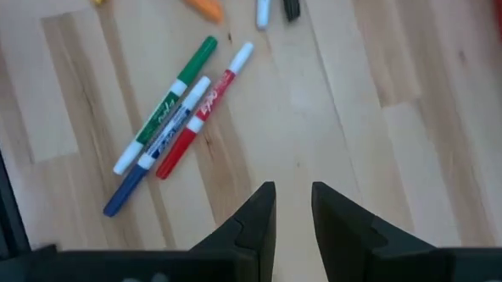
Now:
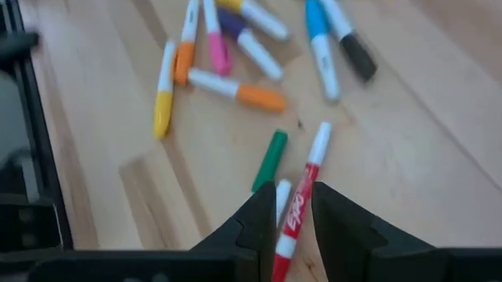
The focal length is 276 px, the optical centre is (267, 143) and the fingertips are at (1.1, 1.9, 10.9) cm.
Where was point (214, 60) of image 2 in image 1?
out of view
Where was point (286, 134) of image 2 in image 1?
[216, 41]
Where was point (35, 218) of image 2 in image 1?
out of view
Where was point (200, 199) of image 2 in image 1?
[129, 72]
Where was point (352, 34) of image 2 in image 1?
out of view
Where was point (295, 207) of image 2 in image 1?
[209, 98]
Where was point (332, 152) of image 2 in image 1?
[248, 67]
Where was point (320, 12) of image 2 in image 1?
out of view
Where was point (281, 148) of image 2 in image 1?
[209, 52]
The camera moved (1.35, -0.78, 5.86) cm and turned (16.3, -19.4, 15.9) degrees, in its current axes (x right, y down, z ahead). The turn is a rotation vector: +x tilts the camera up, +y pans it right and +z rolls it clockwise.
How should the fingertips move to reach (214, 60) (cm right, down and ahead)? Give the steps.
Same point in image 1: out of view, so can't triangulate
Depth: about 21.9 cm
Right of the camera = (x - centre x) * depth / focal length = (214 - 267) * 21.9 / 276 = -4.2 cm
Down from the camera = (y - centre y) * depth / focal length = (60 - 143) * 21.9 / 276 = -6.6 cm
From the fingertips = (right, down, depth) - fingertips = (-4.2, -6.6, 21.9) - (1.1, 1.9, 10.9) = (-5.3, -8.5, 11.0) cm
Between the fingers? no
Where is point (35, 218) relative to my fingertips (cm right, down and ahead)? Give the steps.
Same point in image 1: out of view, so can't triangulate
Depth: about 19.5 cm
Right of the camera: about -16.6 cm
Down from the camera: about 5.4 cm
From the fingertips = (right, down, depth) - fingertips = (-16.6, 5.4, 19.5) - (1.1, 1.9, 10.9) = (-17.7, 3.5, 8.6) cm
Between the fingers? no
